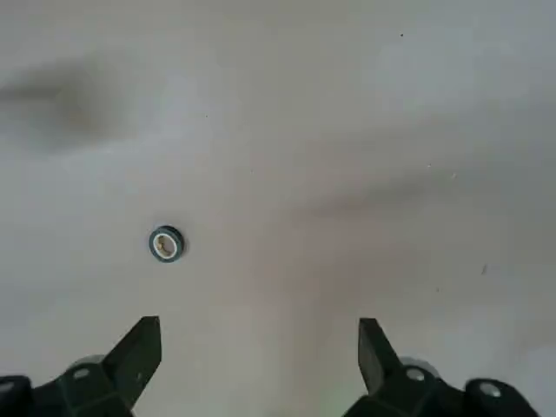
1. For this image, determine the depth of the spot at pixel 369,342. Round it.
approx. 12 cm
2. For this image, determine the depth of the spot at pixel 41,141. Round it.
approx. 49 cm
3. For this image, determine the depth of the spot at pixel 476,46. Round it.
approx. 47 cm
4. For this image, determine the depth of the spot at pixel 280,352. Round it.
approx. 58 cm
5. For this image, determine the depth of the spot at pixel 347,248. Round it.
approx. 54 cm
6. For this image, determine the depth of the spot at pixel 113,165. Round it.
approx. 50 cm
